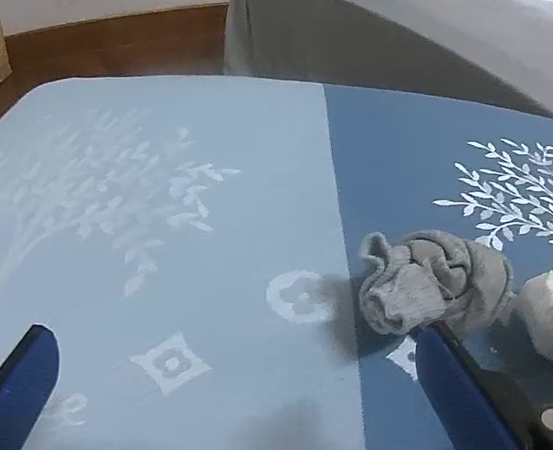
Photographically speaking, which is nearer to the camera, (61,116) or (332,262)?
(332,262)

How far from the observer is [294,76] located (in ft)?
4.315

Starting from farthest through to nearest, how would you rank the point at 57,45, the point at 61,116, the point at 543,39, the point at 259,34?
the point at 57,45, the point at 259,34, the point at 543,39, the point at 61,116

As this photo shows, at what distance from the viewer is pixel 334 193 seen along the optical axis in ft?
0.905

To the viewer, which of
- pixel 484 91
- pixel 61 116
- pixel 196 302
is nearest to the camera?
pixel 196 302

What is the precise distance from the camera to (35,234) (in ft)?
0.743

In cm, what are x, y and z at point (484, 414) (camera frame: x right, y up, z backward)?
(4.2, -3.9, -7.9)

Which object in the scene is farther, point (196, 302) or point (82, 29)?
point (82, 29)

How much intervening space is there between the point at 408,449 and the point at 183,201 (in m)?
0.179

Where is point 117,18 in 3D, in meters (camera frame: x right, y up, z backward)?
(-0.685, 0.900, -1.741)

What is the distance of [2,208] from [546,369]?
314 millimetres

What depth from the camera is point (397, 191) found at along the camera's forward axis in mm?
282

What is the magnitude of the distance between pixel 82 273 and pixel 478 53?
2.602 ft

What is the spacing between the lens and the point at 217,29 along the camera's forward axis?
1.969 metres

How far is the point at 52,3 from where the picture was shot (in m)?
1.582

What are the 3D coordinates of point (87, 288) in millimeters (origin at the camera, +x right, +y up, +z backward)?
(-91, -32, -204)

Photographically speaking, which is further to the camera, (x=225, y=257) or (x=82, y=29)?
(x=82, y=29)

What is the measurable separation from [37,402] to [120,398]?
0.252 ft

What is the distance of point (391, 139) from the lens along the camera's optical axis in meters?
0.329

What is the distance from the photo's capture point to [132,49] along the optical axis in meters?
1.835

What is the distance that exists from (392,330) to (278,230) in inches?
3.88

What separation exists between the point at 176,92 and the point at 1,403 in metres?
0.323

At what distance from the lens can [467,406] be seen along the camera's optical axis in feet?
0.285
